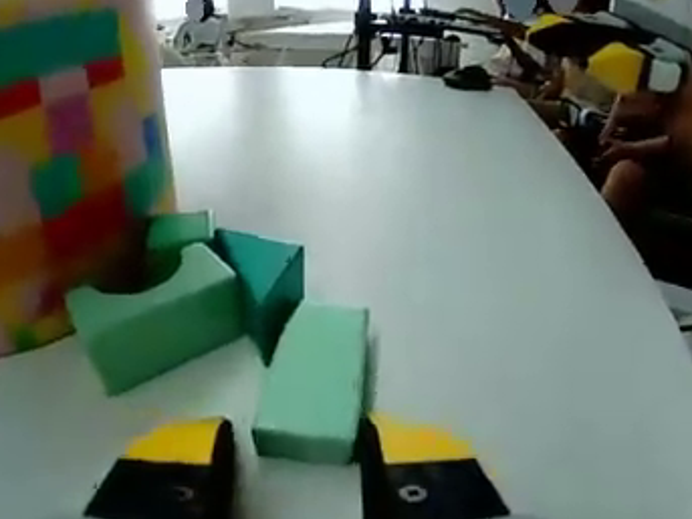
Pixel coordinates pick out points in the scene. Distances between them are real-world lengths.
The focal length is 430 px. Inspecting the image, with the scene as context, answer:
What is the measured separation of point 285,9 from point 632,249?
4.927 meters

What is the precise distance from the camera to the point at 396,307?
0.185 meters

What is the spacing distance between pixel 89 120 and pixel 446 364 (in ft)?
0.536

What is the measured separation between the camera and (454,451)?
0.093 metres

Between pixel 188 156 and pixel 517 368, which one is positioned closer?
pixel 517 368

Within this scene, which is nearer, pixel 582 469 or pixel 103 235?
pixel 582 469

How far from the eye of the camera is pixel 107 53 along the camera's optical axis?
126 mm

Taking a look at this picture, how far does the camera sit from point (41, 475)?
9.7cm

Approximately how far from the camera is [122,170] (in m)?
0.152

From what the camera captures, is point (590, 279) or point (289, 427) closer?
point (289, 427)

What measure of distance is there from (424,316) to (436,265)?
41 millimetres

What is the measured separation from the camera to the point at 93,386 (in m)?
0.132

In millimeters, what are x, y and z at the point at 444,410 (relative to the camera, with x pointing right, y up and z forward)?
(36, -53, 139)

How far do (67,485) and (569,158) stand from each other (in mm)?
452

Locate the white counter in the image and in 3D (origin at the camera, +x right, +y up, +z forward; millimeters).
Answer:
(481, 211), at (90, 31, 269)

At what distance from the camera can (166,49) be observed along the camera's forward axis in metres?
2.577

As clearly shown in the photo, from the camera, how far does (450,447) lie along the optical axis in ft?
0.312

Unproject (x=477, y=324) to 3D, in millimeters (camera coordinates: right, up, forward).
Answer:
(58, -28, 178)
